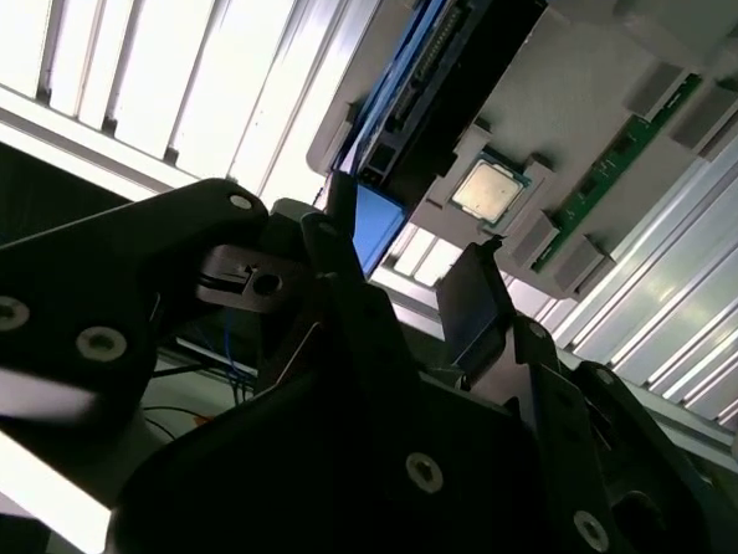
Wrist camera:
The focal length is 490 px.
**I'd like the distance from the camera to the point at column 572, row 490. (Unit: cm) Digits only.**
7

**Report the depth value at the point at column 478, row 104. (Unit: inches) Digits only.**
6

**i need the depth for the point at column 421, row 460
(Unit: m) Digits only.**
0.07

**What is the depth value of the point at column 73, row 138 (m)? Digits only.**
0.31

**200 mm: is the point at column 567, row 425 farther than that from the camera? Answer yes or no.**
no

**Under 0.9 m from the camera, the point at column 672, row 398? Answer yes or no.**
yes

